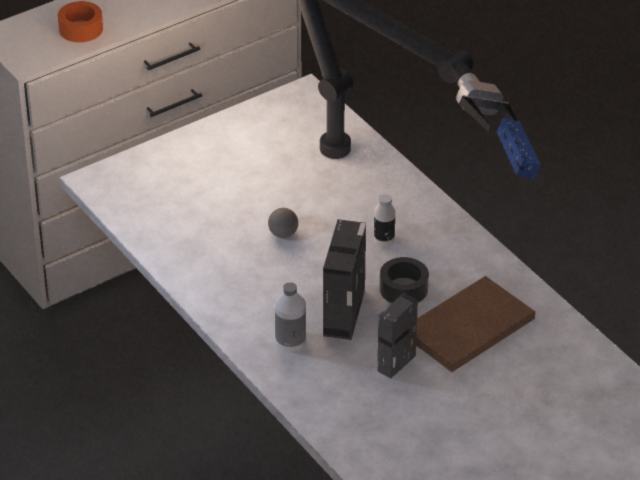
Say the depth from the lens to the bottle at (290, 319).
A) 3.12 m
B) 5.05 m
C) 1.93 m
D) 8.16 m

B

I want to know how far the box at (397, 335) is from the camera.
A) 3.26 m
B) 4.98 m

B

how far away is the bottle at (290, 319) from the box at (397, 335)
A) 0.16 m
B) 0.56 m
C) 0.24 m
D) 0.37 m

C

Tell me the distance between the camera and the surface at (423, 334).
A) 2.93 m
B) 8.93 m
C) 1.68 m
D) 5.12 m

D

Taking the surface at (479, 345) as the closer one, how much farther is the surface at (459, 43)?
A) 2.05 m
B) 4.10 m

A

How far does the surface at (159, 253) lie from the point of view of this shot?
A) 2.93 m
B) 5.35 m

B

